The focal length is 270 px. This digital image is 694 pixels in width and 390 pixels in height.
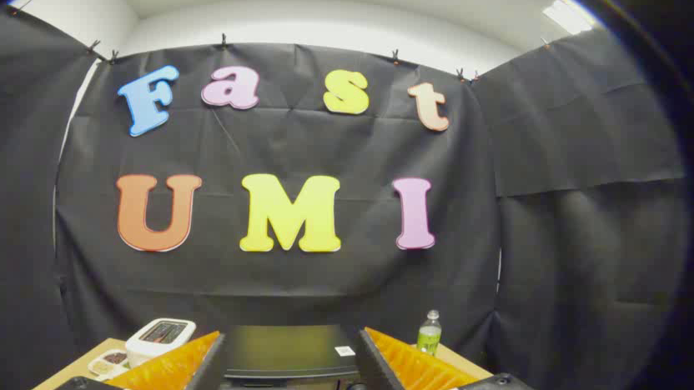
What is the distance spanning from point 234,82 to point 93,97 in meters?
0.665

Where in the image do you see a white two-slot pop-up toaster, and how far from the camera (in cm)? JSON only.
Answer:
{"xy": [159, 339], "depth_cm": 36.4}

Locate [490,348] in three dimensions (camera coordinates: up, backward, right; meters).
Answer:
(-0.695, -0.835, 0.668)

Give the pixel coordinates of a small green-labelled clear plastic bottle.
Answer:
(429,333)

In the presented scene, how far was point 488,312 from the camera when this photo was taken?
892 millimetres

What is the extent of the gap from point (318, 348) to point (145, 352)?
13.06 inches

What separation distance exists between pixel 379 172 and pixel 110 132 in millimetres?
1056

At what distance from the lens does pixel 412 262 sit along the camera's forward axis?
89.5cm

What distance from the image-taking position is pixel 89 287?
545 mm

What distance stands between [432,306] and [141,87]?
152.4cm

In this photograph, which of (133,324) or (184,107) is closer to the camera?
(133,324)

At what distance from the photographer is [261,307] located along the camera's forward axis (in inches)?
28.72

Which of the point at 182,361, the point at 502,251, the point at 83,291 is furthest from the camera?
the point at 502,251

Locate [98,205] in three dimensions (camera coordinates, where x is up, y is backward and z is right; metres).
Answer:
(-0.004, -0.632, -0.848)

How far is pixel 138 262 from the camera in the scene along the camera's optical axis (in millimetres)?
647

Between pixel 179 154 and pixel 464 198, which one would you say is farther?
pixel 464 198

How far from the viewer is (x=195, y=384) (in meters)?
0.064

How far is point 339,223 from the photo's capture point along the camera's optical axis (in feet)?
2.884

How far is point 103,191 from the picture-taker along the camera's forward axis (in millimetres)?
654
